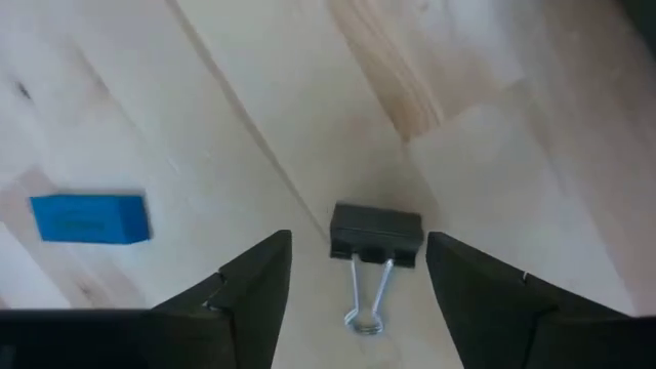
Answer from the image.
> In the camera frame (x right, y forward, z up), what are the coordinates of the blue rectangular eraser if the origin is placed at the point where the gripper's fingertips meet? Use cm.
(-11.3, 3.1, 0.5)
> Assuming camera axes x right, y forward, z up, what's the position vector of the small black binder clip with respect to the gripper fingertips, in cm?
(0.6, 0.8, 0.1)
